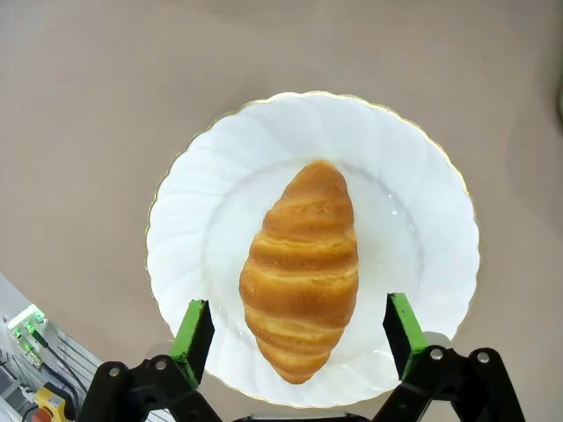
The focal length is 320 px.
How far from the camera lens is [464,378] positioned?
8.0 cm

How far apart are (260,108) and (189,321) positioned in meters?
0.120

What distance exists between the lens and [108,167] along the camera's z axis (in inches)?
8.29

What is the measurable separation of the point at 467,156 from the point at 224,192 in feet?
0.513

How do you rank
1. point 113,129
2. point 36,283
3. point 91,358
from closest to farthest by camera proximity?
point 113,129, point 36,283, point 91,358

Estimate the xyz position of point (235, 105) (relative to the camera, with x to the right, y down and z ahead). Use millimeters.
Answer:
(-29, -71, 190)

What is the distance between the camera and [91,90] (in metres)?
0.199

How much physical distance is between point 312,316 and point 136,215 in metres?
0.145

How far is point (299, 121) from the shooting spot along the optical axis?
17.5cm

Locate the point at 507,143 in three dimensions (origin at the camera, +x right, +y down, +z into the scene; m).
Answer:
(0.150, -0.049, 0.170)

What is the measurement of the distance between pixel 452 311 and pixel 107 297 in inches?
10.61

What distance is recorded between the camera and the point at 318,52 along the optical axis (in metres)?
0.176

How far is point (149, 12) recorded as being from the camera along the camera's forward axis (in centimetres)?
18.1

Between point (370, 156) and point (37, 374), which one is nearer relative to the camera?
point (370, 156)

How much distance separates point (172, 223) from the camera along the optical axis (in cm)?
19.9

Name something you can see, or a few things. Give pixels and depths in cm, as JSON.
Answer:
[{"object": "white plate", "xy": [422, 202], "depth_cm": 17.5}, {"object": "bread", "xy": [301, 268], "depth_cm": 16.3}]

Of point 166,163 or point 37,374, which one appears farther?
point 37,374

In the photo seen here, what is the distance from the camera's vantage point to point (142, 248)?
0.726ft
